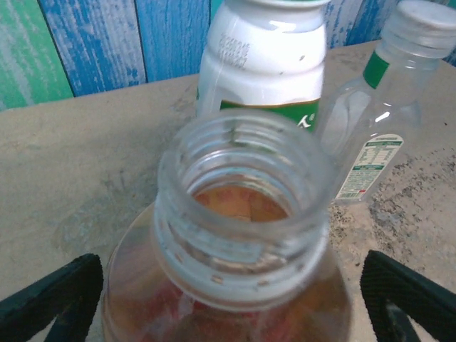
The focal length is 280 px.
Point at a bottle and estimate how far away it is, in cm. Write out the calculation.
Position in the image: (371, 117)
Opposite edges: (356, 78), (420, 125)
Size in the image = √((420 - 356)² + (125 - 78)²) = 79 px
Physical size ≈ 5.9 cm
Depth = focal length · physical size / size in the image = 280 · 5.9 / 79 = 20.9 cm
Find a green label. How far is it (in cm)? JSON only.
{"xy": [375, 68], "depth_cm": 18.3}
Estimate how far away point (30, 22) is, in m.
0.28
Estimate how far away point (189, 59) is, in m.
0.40
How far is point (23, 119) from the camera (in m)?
0.30
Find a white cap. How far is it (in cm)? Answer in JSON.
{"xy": [420, 28], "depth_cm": 15.3}
